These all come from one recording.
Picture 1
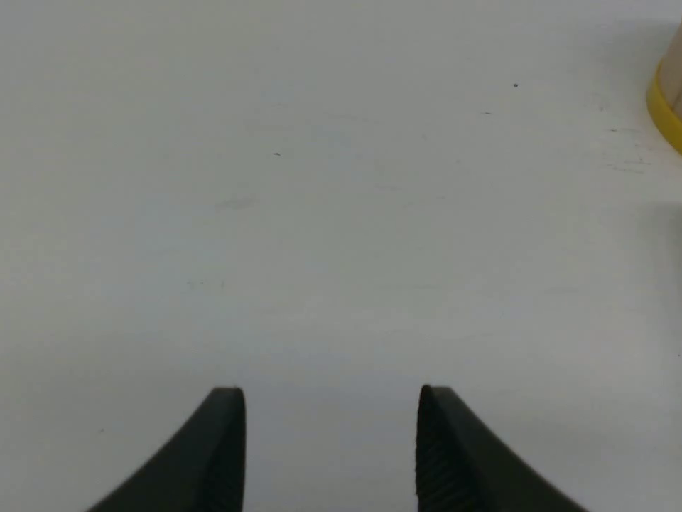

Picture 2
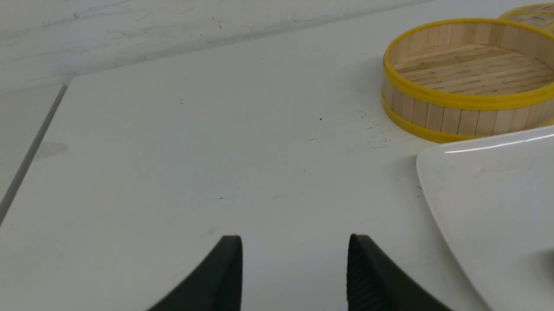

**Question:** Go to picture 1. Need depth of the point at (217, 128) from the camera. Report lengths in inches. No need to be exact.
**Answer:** 15 inches

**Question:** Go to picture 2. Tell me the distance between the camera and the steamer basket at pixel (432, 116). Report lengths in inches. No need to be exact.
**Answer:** 18 inches

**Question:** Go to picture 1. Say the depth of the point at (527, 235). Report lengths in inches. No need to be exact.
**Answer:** 13 inches

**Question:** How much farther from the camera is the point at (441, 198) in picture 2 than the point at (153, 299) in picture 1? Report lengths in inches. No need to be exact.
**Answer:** 5 inches

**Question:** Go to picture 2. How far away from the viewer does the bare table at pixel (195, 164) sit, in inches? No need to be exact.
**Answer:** 20 inches

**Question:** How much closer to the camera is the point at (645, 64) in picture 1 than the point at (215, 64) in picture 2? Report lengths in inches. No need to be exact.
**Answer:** 10 inches

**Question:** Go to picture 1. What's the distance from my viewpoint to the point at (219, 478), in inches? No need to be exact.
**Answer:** 4 inches

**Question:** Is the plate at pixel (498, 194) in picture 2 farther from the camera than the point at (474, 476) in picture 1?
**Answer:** Yes

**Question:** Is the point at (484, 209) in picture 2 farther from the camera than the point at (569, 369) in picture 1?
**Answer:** Yes

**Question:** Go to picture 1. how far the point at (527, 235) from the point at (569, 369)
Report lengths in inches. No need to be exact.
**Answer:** 3 inches

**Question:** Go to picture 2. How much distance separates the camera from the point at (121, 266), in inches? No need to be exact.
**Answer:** 16 inches

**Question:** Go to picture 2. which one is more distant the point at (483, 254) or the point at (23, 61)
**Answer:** The point at (23, 61)

